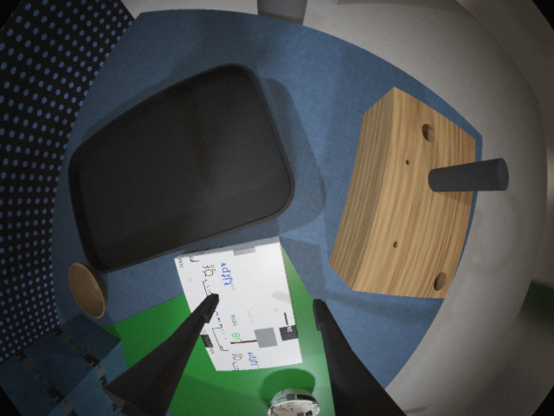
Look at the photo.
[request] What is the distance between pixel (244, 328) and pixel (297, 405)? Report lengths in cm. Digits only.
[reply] 20
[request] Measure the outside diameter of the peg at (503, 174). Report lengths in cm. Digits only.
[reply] 2
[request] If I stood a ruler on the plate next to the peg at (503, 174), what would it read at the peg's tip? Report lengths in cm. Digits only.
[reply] 7
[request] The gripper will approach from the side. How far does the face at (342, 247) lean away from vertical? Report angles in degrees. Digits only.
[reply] 0
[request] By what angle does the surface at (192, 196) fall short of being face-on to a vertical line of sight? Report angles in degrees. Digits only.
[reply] 0
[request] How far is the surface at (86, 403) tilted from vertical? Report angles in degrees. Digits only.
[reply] 0
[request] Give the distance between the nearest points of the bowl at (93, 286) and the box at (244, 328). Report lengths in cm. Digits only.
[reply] 13
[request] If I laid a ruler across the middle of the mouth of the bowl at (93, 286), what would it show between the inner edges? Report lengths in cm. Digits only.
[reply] 8
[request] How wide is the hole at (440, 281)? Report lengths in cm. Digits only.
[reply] 2
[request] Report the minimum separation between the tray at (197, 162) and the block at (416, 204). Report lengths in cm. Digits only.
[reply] 6
